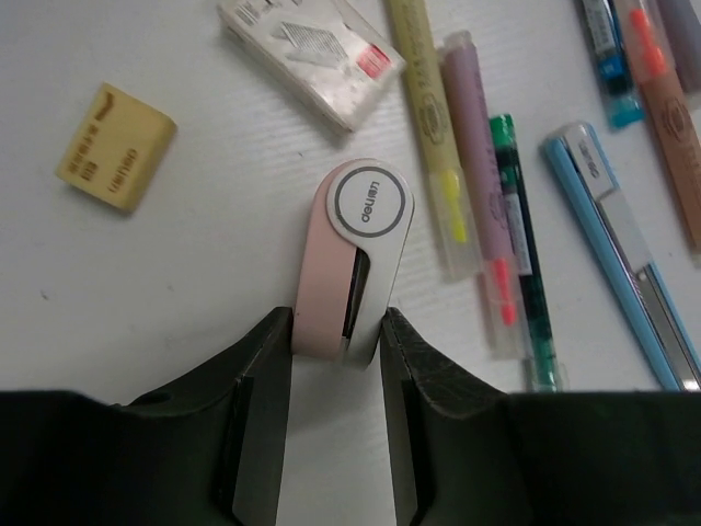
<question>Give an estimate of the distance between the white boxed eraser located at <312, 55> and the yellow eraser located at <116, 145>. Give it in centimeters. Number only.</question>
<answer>6.6</answer>
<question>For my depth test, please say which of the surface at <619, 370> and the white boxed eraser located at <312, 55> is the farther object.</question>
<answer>surface at <619, 370></answer>
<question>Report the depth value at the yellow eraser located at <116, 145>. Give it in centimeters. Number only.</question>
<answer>12.9</answer>
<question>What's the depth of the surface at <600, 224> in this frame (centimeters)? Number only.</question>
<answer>16.1</answer>
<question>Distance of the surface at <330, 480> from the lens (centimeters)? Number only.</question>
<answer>15.8</answer>
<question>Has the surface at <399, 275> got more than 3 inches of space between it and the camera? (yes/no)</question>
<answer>Yes</answer>
